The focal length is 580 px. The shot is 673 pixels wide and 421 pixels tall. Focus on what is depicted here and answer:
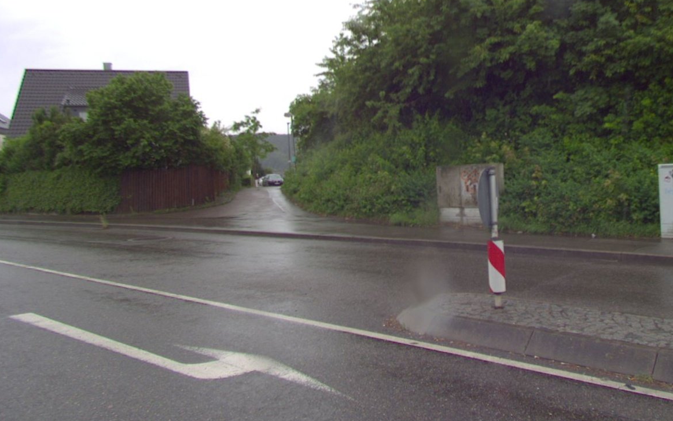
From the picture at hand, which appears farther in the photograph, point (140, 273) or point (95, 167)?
point (95, 167)

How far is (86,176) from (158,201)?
3.13m

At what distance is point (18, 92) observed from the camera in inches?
1563

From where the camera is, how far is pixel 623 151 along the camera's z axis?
45.5ft

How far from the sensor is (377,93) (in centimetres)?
1989

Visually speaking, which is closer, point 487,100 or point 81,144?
point 487,100

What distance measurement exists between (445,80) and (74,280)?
12957 mm

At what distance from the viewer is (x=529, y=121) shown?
1575 centimetres

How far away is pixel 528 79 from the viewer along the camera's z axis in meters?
17.5

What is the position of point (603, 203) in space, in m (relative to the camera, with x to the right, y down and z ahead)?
(6.03, -0.13, 12.44)

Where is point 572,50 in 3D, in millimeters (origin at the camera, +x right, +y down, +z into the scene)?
(6483, -4267, 14966)

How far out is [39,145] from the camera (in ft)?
86.7

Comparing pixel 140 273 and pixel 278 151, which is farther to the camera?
pixel 278 151

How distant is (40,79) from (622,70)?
38400 mm

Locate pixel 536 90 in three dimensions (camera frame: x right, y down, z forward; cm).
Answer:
(579, -334, 1595)

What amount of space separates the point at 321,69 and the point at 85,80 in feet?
74.7

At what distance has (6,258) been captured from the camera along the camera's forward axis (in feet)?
43.0

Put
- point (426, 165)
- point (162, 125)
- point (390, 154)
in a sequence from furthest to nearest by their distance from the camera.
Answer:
point (162, 125)
point (390, 154)
point (426, 165)

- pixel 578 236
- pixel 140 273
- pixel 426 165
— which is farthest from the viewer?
pixel 426 165

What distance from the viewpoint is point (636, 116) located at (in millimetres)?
14261

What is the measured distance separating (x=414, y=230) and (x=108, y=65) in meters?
33.6

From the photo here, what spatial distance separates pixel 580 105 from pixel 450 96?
11.8 feet

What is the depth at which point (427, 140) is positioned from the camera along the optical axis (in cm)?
1716
